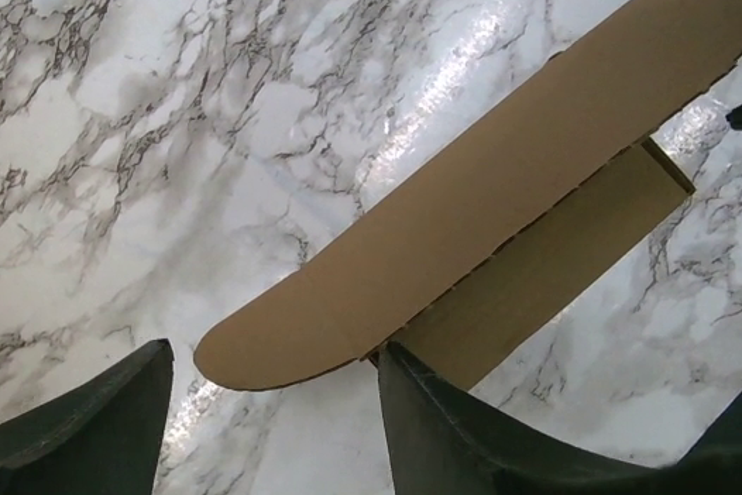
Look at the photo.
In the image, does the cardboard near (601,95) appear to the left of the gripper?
No
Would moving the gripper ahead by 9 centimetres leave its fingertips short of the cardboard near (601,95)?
No
